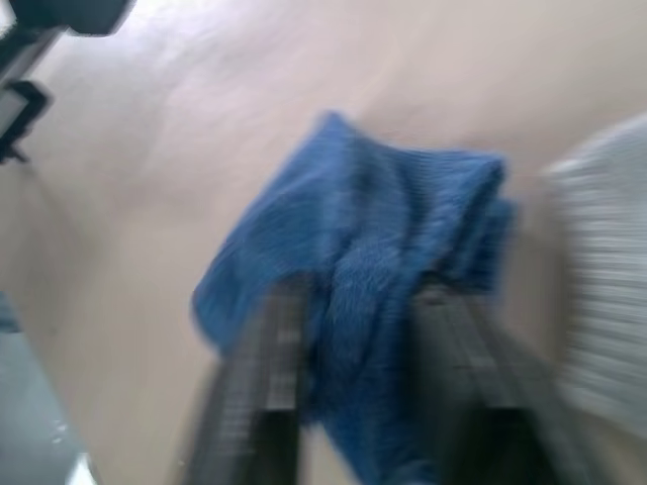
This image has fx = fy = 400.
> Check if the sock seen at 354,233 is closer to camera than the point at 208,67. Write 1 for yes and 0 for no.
1
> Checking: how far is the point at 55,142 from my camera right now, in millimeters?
approximately 282 millimeters
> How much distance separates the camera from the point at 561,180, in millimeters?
approximately 124 millimeters
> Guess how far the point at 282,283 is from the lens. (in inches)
approximately 3.3 inches
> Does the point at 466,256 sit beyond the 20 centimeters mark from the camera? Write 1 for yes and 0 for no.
0
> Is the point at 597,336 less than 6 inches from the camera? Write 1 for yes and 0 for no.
1
